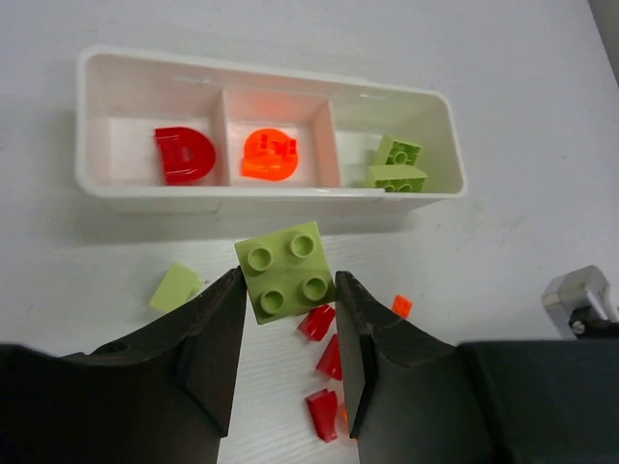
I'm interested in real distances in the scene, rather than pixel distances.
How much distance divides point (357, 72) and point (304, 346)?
27.1cm

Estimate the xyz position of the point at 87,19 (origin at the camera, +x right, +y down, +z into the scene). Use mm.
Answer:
(-175, -170, 292)

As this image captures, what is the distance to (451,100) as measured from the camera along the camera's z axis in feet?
1.38

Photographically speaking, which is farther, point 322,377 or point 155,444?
point 322,377

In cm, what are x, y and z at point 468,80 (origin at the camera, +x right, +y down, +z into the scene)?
(18.4, -18.4, 44.0)

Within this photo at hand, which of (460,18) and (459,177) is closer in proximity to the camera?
(459,177)

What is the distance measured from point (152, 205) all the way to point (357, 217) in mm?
174

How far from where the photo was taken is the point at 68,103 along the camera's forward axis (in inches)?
10.75

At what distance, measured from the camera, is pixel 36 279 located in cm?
24.2

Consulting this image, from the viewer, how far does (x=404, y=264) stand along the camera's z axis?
1.146 feet

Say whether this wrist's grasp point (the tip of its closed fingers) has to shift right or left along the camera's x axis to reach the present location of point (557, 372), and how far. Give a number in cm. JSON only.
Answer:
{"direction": "right", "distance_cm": 2.7}

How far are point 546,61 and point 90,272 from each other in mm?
598

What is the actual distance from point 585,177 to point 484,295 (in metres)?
0.25

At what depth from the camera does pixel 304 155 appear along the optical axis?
0.33 m

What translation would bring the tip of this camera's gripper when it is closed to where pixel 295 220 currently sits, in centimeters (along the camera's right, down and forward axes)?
(-0.8, -3.0, 16.9)

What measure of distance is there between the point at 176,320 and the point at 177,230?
7.91 inches

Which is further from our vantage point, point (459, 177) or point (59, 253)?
point (459, 177)

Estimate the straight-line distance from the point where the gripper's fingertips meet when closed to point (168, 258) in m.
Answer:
0.16

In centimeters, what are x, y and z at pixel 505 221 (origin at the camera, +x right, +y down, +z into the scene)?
(21.1, -1.7, 41.0)

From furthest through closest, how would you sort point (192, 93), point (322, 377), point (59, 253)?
point (322, 377) → point (192, 93) → point (59, 253)

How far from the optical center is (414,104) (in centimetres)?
33.6

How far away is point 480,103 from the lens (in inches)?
17.25

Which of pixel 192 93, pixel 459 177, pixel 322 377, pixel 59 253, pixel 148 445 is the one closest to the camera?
pixel 148 445

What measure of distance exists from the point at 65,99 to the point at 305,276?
0.25m

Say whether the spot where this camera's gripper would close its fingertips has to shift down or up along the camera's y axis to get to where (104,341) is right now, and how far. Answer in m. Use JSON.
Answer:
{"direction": "down", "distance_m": 0.053}

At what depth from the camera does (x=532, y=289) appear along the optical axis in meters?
0.40

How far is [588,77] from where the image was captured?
1.773 feet
